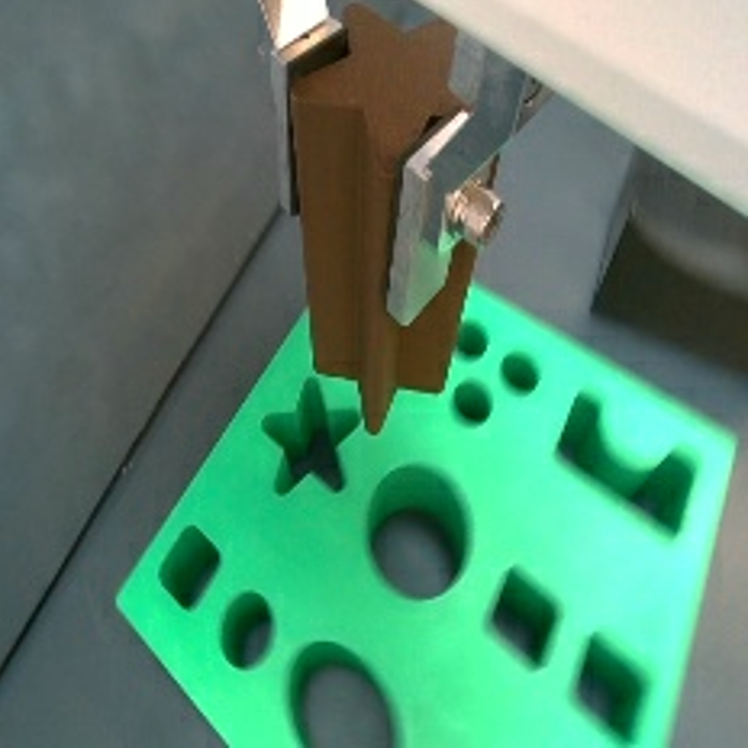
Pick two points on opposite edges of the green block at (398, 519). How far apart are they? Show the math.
Physical size: about 27.4 cm
Edge pixels: (169, 519), (717, 519)
Size in pixels = 717 - 169 = 548 px
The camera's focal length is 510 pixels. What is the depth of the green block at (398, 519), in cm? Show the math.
Depth = focal length * physical size / size in pixels = 510 * 27.4 / 548 = 25.5 cm
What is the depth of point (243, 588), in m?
0.249
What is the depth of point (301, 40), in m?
0.132
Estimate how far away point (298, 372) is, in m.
0.300
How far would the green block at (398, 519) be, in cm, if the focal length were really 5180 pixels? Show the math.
Depth = focal length * physical size / size in pixels = 5180 * 27.4 / 548 = 259.0 cm
